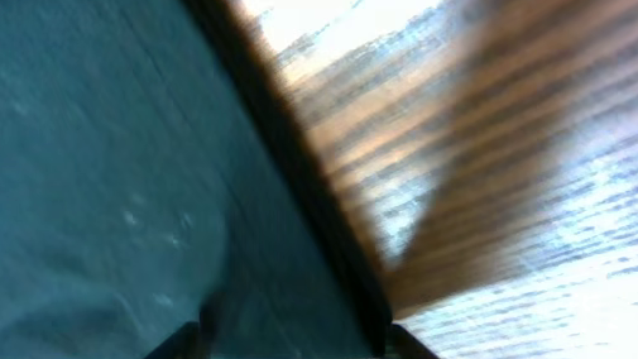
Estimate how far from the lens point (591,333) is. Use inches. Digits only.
3.6
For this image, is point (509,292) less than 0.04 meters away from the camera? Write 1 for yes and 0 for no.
0
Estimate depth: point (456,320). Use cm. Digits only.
9.9
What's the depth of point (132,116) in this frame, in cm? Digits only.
8.7
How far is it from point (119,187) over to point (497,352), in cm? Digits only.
10.0
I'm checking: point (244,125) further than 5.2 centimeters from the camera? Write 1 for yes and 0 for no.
1
